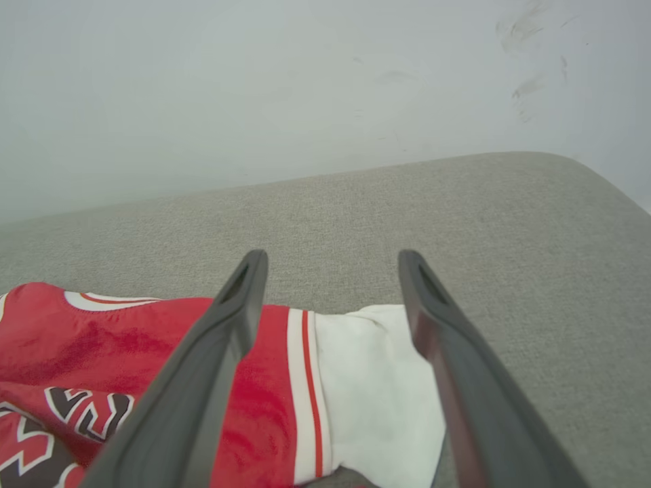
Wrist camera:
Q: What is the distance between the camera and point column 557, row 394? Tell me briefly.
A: 7.4 in.
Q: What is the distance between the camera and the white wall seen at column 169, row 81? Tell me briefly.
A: 19.5 in.
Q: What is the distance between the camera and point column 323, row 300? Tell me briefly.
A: 10.2 in.
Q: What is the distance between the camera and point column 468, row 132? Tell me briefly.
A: 21.7 in.
